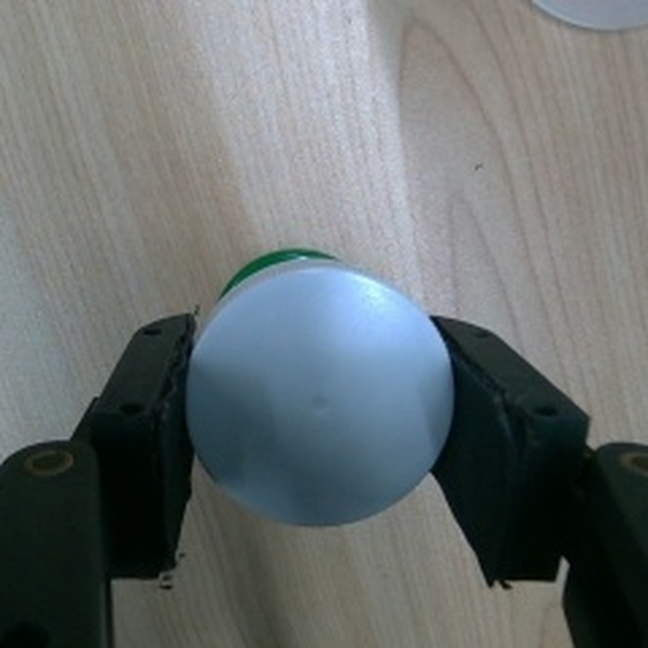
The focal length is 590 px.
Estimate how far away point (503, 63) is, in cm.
12.8
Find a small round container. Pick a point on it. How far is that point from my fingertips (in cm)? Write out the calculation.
Where the fingertips would meet: pixel (304, 357), depth ~ 11.2 cm
Small round container: pixel (317, 406), depth ~ 8.4 cm
Forward = object depth - fingertip depth = 8.4 - 11.2 = -2.8 cm
Right of the fingertips ~ 0.0 cm
Down from the fingertips ~ 0.5 cm
Total distance = sqrt(forward**2 + right**2 + down**2) = sqrt((-2.8)**2 + 0.0**2 + 0.5**2) = 2.8 cm
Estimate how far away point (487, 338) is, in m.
0.092
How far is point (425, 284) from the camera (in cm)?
13.7
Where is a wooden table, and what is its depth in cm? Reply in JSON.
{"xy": [562, 174], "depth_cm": 13.2}
